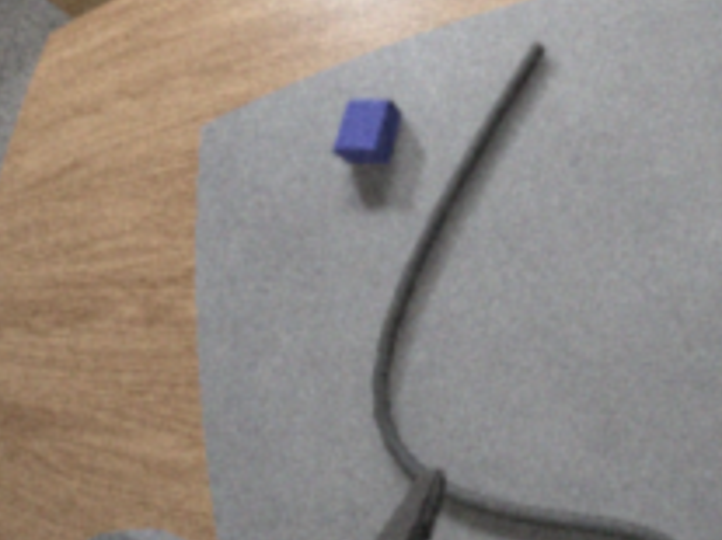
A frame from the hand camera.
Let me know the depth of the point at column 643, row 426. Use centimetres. Approximately 17.4 cm.
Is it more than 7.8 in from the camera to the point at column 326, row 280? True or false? True.
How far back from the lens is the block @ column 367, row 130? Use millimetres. Approximately 241 mm.
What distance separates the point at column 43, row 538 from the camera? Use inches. Approximately 12.0 in.
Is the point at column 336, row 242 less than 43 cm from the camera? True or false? True.
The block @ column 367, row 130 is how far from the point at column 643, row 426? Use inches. Approximately 6.0 in.
